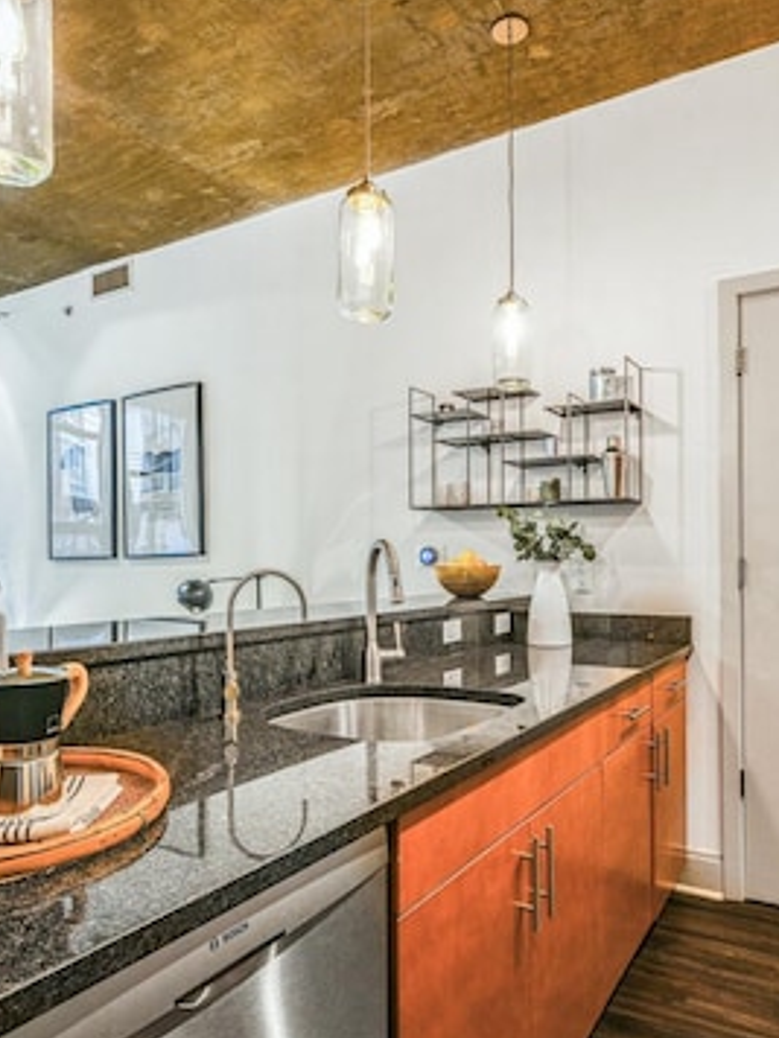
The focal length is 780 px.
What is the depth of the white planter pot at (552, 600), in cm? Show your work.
Edge pixels: (550, 562), (549, 649)
Actual span ≈ 29.8 cm
Span in pixels = √((550 − 549)² + (649 − 562)²) = 87 px
Depth = focal length × actual span ÷ span in pixels = 780 × 29.8 ÷ 87 = 267.2 cm
